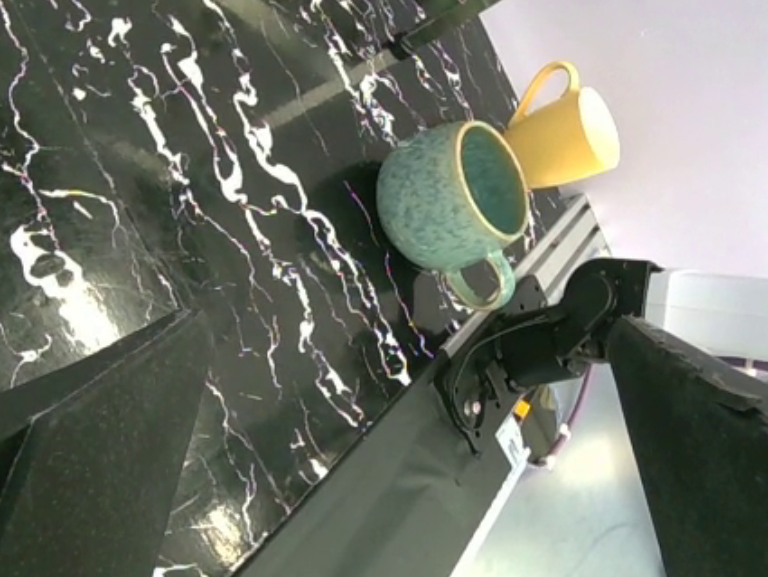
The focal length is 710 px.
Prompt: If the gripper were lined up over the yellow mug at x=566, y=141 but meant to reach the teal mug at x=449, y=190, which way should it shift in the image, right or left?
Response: Left

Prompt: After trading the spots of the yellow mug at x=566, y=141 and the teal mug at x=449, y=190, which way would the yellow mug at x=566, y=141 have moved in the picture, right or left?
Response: Left

